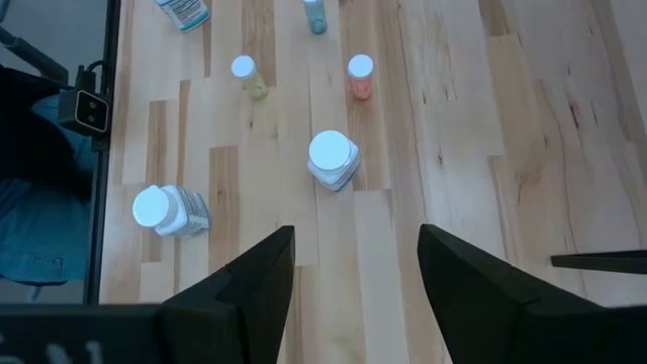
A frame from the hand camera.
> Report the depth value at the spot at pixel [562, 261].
Close to 32.6 centimeters.
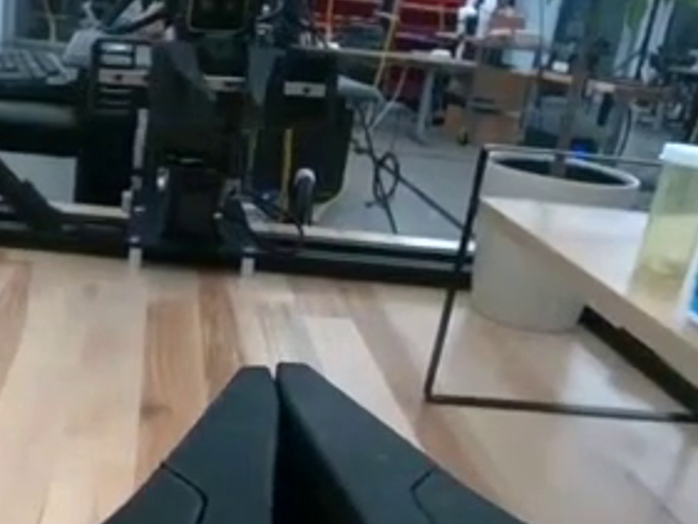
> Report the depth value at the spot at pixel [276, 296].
Close to 73.8 centimeters.
